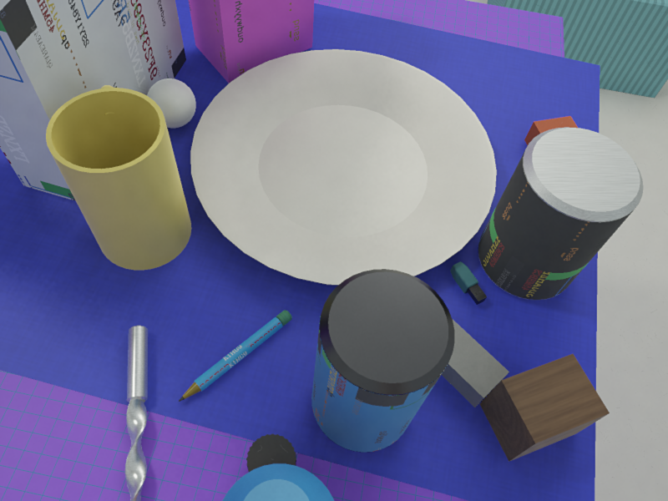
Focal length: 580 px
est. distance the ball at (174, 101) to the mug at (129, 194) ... 14.3 cm.
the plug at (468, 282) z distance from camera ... 42.2 cm.
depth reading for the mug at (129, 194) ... 35.1 cm.
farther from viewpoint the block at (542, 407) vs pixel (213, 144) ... Pixel (213, 144).
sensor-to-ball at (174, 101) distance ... 46.6 cm.
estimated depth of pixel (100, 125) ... 38.3 cm.
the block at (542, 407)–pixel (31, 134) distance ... 36.9 cm.
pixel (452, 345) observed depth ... 27.9 cm.
